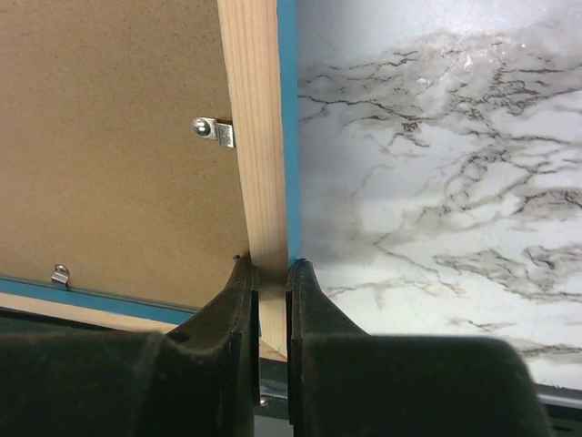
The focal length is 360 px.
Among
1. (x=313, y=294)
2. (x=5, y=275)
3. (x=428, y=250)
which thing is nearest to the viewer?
(x=313, y=294)

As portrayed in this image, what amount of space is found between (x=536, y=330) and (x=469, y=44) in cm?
17.6

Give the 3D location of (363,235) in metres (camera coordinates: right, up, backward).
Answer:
(0.036, -0.008, -0.182)

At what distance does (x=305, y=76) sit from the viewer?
134mm

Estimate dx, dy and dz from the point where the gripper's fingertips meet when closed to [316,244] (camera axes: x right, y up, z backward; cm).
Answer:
(1.8, 0.7, -4.3)

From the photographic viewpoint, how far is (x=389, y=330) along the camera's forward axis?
234 millimetres

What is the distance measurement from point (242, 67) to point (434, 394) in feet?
0.31

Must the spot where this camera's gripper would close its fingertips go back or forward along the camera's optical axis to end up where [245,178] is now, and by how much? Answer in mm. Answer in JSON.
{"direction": "back", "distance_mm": 31}

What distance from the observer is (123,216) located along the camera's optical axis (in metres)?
0.16

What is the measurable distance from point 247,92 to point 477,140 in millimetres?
92

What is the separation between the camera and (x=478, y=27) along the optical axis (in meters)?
0.11

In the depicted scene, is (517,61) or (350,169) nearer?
(517,61)

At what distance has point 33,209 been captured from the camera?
16.9 cm

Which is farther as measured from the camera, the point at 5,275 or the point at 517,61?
the point at 5,275

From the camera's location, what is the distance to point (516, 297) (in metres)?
0.19

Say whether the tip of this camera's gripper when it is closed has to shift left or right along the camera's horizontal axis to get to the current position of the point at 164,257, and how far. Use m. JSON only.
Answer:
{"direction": "left", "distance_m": 0.054}

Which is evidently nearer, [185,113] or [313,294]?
[313,294]

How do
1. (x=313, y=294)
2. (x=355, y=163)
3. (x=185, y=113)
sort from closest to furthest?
1. (x=313, y=294)
2. (x=185, y=113)
3. (x=355, y=163)

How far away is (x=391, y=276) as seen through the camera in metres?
0.20

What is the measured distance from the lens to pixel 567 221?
0.15 metres

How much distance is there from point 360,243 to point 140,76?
12.5 cm

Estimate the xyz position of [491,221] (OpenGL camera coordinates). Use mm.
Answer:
(91, -1, -162)

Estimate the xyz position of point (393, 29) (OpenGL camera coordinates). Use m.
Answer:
(0.033, 0.063, -0.118)

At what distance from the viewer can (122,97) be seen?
129 mm

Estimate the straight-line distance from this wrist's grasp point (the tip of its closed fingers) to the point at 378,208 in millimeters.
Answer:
56

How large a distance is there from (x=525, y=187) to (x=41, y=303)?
24.6 cm

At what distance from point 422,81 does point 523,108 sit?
0.04 meters
